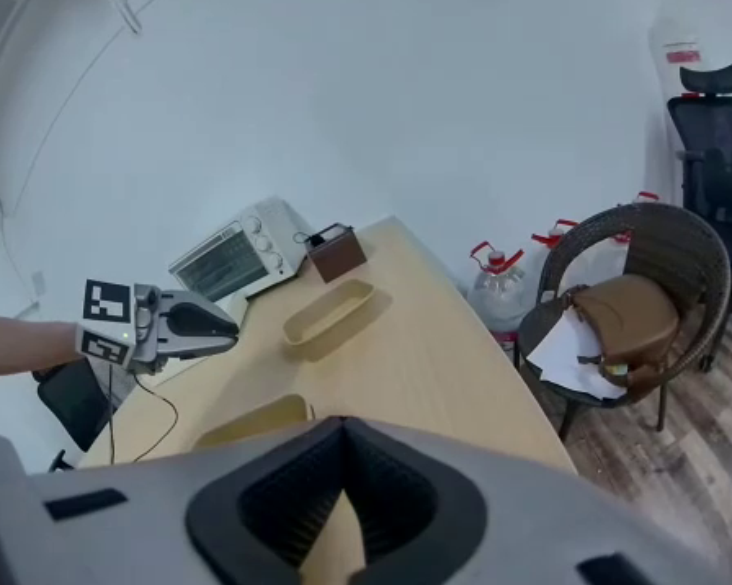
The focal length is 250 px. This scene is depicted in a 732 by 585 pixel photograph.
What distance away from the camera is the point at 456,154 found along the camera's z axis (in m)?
0.82

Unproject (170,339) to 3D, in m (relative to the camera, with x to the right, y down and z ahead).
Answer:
(-0.233, 0.056, 0.242)

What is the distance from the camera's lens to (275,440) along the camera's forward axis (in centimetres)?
8.4

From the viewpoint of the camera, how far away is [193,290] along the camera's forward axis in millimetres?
773

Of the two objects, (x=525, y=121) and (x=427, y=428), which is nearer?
(x=427, y=428)

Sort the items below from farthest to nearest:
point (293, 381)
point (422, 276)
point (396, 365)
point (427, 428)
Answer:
1. point (422, 276)
2. point (293, 381)
3. point (396, 365)
4. point (427, 428)

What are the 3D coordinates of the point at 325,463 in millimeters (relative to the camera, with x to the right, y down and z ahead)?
(-15, 70, 88)

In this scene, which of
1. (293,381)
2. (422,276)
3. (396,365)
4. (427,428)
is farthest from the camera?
(422,276)

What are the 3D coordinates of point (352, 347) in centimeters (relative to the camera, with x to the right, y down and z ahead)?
(-2.0, 8.3, 36.7)

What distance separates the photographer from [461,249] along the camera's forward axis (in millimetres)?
971

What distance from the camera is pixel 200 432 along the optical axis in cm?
32.3

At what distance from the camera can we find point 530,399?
0.630 feet

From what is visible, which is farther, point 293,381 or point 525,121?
point 525,121

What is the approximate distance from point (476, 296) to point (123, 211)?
1.61m

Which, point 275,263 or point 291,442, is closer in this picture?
point 291,442

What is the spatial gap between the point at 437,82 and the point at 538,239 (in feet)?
2.20

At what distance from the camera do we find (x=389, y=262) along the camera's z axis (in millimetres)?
581

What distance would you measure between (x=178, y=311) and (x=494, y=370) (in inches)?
15.07

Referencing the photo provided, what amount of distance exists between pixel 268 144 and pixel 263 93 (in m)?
0.19

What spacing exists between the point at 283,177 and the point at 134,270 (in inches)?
36.61

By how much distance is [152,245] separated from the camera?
908 millimetres

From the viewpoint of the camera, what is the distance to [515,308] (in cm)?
82.7

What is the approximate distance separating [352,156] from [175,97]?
76.3cm
